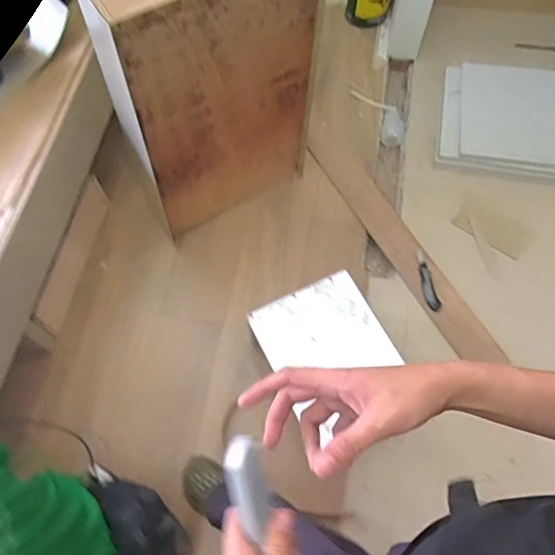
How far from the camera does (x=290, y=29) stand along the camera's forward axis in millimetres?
1132

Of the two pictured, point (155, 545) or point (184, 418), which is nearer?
point (155, 545)

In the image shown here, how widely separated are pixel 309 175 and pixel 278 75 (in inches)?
15.90

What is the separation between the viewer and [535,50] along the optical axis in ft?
6.11

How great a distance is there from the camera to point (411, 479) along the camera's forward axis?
1224mm

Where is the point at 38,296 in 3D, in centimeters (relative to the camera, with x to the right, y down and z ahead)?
(-69.0, 5.4, 138.5)

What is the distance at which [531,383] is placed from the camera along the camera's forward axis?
0.37m

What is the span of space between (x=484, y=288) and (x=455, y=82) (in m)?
0.78

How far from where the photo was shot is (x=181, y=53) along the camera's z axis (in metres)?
1.02

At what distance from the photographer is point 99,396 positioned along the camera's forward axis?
1.35 meters

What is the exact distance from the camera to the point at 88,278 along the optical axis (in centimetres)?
150.7

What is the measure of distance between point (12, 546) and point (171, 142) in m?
0.89

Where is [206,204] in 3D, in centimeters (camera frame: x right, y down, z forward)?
(-21.0, -21.6, 145.5)

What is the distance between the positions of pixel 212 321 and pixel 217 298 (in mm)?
69

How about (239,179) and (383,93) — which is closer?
(239,179)

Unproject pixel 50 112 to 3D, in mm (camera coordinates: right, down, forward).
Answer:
(-564, -410, 1200)

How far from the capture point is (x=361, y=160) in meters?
1.67

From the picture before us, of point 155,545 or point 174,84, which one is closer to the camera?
point 155,545

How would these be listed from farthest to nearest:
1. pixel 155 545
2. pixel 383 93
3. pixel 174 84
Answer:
pixel 383 93 > pixel 174 84 > pixel 155 545

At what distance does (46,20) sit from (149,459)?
114.1 cm

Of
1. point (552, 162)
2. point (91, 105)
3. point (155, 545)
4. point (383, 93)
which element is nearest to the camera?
point (155, 545)

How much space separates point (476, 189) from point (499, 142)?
0.17 m

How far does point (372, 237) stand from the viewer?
4.999ft
